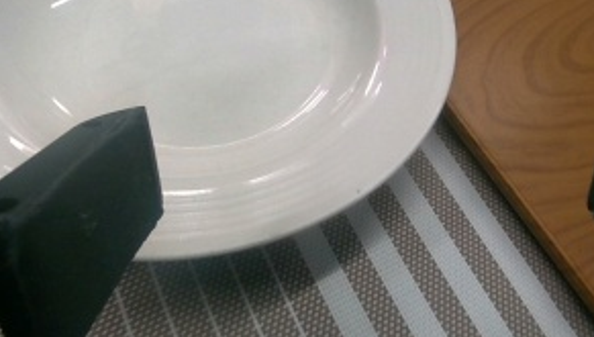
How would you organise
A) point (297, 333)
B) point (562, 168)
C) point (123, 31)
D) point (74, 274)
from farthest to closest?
1. point (123, 31)
2. point (562, 168)
3. point (297, 333)
4. point (74, 274)

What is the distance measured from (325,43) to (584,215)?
137 millimetres

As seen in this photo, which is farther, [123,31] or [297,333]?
[123,31]

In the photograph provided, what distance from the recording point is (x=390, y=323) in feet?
0.516

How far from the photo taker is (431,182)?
0.184 m

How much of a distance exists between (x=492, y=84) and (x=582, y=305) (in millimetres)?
105

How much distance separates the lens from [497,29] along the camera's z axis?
0.220 m

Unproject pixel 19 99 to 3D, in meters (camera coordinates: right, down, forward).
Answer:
(-0.102, -0.026, 0.175)

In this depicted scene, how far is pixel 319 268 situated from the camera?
0.166m

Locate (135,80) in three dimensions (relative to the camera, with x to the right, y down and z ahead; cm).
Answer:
(-6.7, -3.7, 19.6)

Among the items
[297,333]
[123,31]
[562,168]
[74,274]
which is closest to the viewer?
[74,274]

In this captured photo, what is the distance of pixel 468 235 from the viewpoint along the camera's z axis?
0.568 feet

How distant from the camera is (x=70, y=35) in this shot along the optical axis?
20.3 cm

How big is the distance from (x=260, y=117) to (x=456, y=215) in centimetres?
9.1

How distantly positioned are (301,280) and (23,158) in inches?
3.97

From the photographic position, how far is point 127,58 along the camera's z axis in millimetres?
200

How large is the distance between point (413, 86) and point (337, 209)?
0.200ft

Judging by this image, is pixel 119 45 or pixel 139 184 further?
pixel 119 45

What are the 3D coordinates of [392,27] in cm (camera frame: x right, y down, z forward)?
(4.1, -6.0, 18.5)

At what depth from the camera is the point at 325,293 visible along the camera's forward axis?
0.162m

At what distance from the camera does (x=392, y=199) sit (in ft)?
0.589

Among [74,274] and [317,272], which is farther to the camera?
[317,272]

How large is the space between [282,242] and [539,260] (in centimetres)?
10.4
